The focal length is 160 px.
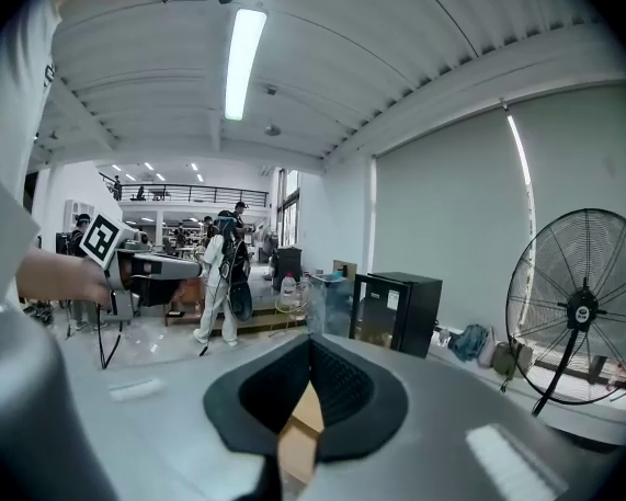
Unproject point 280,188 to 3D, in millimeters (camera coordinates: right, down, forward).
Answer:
(-1078, -2068, 5206)

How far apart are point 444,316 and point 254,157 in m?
3.368

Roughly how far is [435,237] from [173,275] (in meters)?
1.933

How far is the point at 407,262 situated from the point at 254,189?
199.82 inches

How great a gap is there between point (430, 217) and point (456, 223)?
0.286 meters

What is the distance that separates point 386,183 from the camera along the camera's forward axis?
2028 millimetres

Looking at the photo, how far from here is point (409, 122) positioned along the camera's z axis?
144.7 cm

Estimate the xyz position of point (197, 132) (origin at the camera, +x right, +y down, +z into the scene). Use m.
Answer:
(-1.694, -1.771, 1.832)

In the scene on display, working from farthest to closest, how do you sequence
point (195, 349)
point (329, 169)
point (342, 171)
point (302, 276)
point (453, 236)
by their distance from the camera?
point (302, 276) > point (329, 169) > point (342, 171) > point (195, 349) > point (453, 236)

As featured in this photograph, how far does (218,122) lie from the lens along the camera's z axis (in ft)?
5.081

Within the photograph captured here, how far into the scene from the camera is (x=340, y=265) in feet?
8.114

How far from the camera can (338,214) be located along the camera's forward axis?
271.5cm

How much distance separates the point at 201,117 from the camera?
1.562 m

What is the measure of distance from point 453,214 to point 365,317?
1288 mm

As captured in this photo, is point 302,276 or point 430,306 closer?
point 430,306

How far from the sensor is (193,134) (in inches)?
73.12

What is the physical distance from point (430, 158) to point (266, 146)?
2.469 meters

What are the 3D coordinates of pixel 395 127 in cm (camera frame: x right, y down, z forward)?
(99.5, -147.3, 161.1)

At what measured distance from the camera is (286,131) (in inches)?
83.95

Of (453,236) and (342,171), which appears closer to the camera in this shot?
(453,236)

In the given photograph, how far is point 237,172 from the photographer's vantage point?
192.25 inches

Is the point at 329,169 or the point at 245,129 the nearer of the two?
the point at 245,129

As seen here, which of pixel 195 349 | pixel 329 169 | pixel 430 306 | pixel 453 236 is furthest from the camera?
pixel 329 169
